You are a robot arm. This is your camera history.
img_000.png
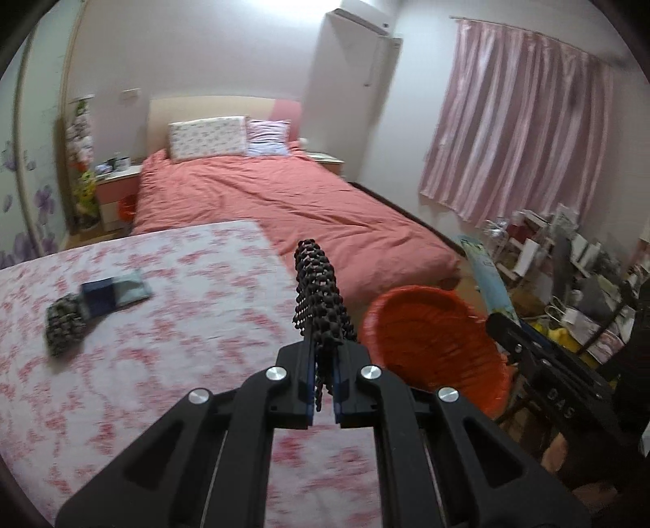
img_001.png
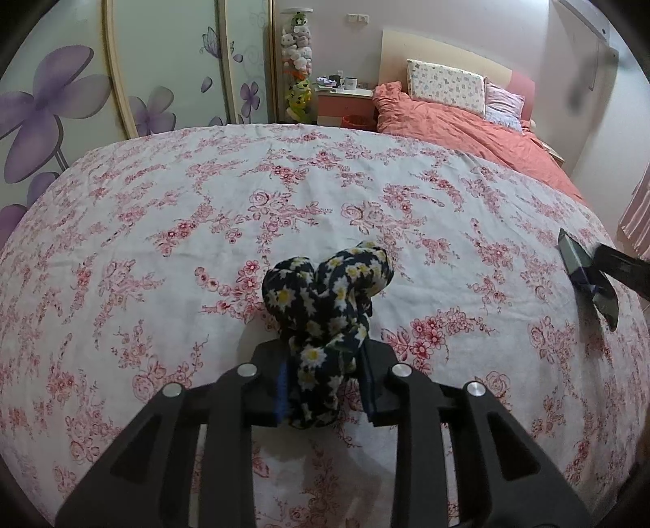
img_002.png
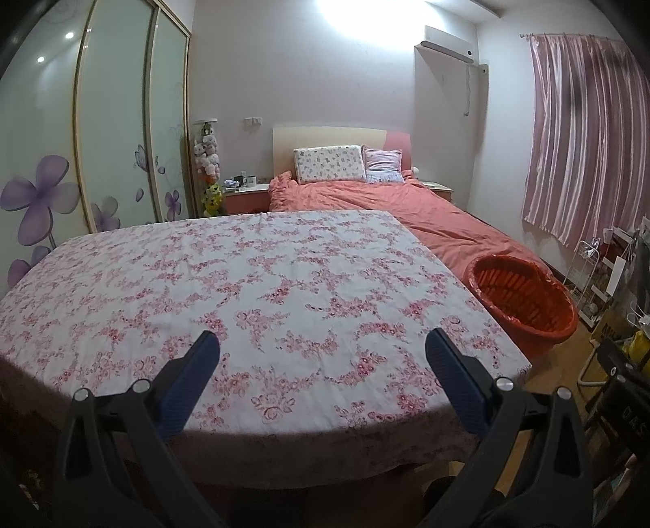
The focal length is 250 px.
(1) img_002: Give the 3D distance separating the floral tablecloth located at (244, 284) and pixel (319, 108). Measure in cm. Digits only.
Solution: 242.7
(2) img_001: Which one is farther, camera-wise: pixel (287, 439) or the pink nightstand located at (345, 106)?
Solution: pink nightstand located at (345, 106)
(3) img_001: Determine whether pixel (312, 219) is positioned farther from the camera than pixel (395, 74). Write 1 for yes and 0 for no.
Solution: 0
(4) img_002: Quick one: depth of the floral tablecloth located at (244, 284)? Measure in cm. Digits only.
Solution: 37.2
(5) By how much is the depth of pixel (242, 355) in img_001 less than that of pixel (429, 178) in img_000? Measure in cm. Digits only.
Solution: 231.4
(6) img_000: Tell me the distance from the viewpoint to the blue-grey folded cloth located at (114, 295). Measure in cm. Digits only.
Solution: 25.1
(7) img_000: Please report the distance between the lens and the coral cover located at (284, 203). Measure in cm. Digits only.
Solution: 129.3
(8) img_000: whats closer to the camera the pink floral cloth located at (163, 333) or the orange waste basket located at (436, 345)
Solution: pink floral cloth
